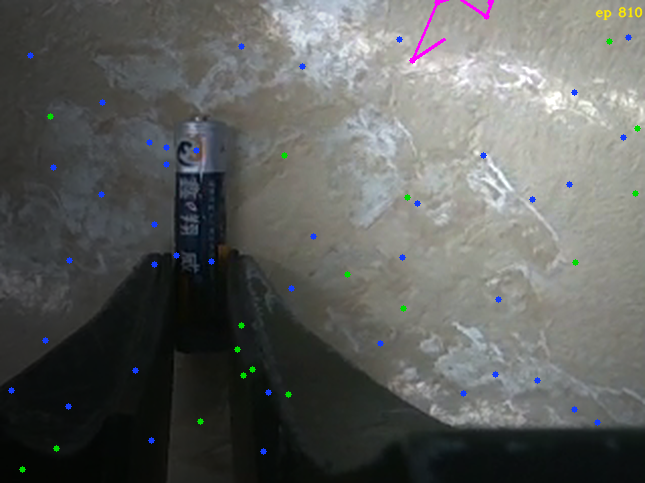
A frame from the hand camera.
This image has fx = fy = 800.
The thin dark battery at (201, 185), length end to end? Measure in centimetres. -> 4.3
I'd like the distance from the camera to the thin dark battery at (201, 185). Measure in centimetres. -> 14.6
